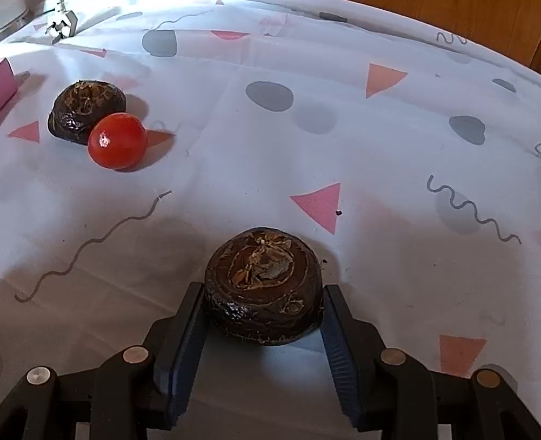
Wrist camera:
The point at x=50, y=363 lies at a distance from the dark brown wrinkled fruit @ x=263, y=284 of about 8.5 centimeters.
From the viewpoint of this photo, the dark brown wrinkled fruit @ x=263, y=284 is 10.4 centimeters away.
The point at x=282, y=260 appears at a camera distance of 10.9 centimeters.
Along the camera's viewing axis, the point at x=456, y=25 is 26.3 centimeters out.
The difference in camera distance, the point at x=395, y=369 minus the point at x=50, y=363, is -2.3 centimeters.
